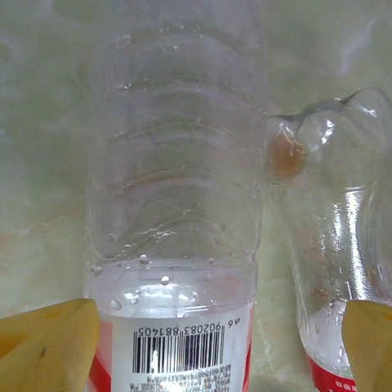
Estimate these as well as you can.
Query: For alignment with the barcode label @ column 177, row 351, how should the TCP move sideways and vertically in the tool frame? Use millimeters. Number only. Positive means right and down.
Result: (-13, +16)
